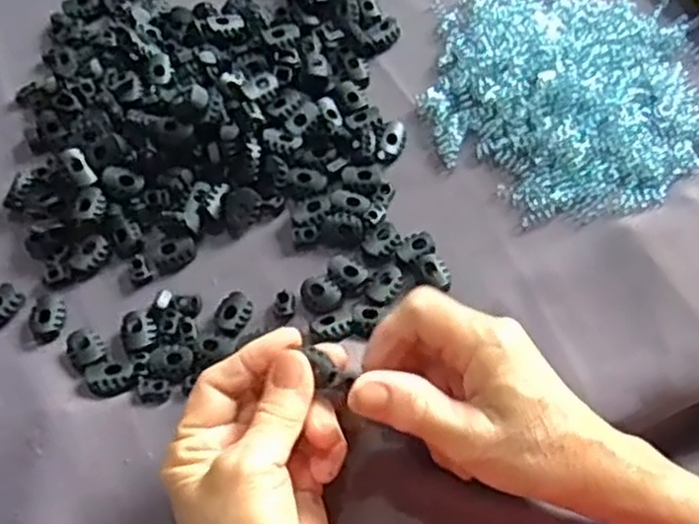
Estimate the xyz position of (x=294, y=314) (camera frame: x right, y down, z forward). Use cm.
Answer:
(-2.6, 2.8, 39.2)

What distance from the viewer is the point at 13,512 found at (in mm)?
353

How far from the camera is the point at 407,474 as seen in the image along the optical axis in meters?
0.35

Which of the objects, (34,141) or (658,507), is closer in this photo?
(658,507)

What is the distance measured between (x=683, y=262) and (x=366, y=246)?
16.6 cm

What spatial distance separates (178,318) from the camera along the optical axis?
1.304ft

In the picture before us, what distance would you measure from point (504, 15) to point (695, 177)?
152 millimetres

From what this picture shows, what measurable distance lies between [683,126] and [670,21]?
84mm

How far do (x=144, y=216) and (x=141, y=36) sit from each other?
0.12m

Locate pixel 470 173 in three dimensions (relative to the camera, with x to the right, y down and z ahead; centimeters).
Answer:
(7.0, -4.9, 43.0)

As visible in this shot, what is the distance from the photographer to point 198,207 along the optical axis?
422 mm

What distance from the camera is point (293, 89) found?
45.0 cm

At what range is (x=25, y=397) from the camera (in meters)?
0.38

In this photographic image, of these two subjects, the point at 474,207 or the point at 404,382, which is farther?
the point at 474,207

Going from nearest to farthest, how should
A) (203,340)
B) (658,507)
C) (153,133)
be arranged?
(658,507), (203,340), (153,133)

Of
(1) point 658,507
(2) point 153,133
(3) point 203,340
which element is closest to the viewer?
(1) point 658,507

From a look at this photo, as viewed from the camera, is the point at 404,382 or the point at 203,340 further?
the point at 203,340

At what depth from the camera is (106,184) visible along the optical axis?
0.43 m

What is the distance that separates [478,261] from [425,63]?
14.0 centimetres

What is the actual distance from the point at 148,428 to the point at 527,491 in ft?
0.60

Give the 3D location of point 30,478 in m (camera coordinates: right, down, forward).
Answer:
(-0.144, 0.100, 0.359)

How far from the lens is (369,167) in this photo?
0.43 m

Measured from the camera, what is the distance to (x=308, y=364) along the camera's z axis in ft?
1.06
